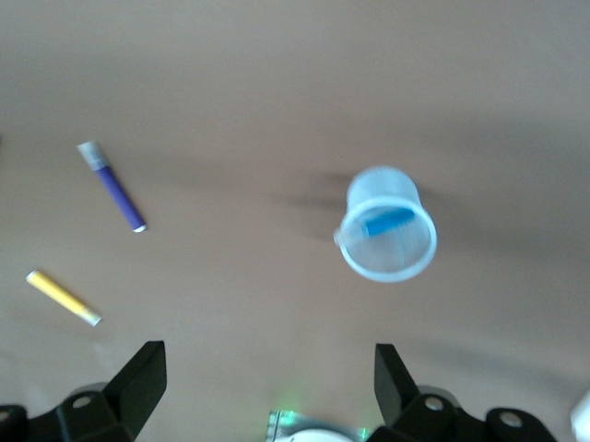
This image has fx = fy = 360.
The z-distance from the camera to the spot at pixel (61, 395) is 0.744 m.
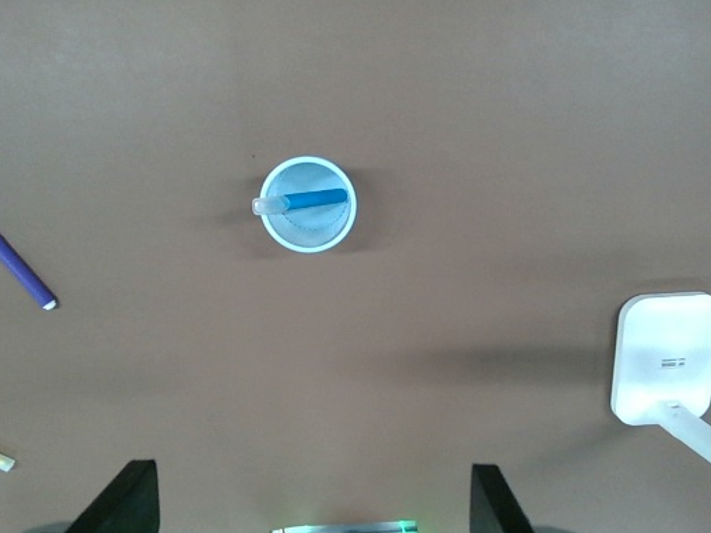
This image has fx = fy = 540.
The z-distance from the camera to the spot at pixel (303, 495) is 0.690 m.
